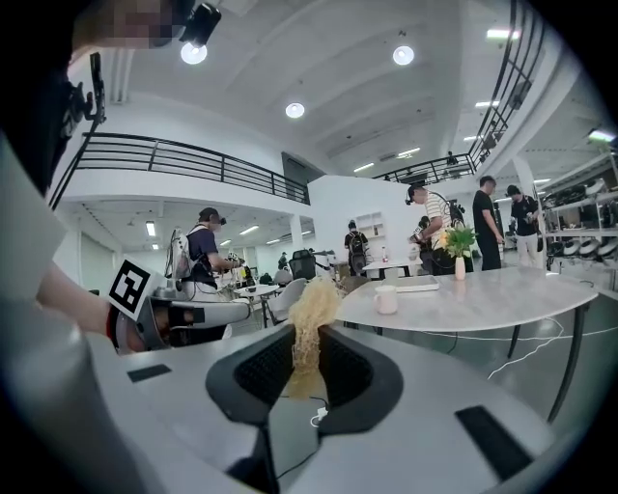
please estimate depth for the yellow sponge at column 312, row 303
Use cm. 10.2 cm
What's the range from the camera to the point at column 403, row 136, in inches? 165.8 in
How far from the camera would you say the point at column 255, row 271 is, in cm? 545.0 cm
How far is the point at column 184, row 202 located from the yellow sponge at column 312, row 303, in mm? 3328 mm
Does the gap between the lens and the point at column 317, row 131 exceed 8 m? nope
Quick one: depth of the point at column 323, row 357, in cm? 9.4 cm
